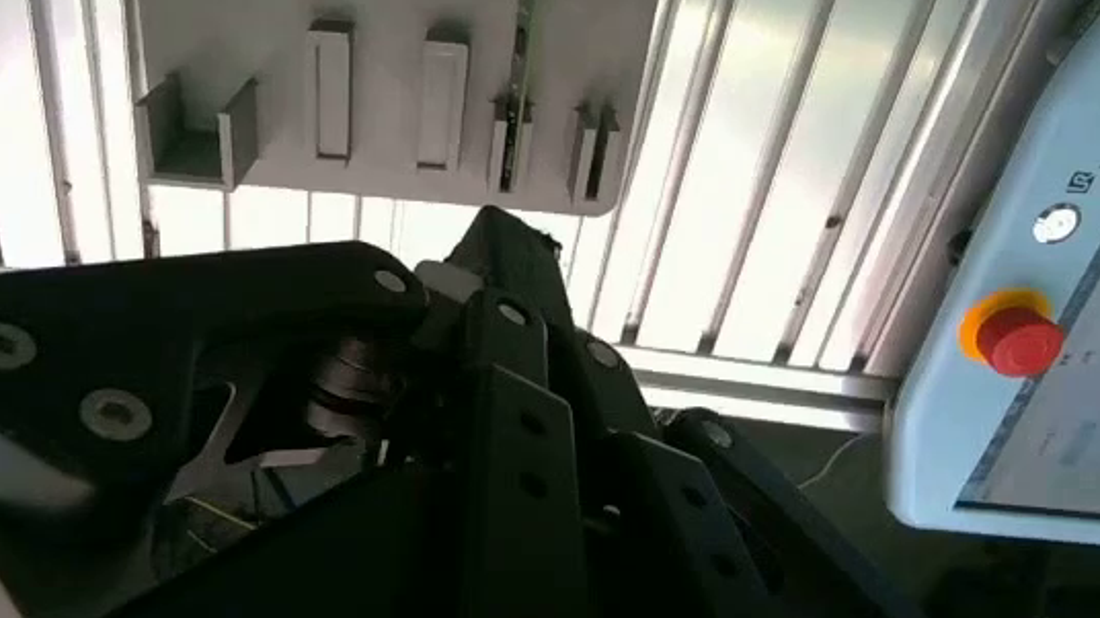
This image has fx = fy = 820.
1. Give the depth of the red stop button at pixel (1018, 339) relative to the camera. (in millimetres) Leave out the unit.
330
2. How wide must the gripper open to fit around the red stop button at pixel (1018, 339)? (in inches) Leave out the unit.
1.2
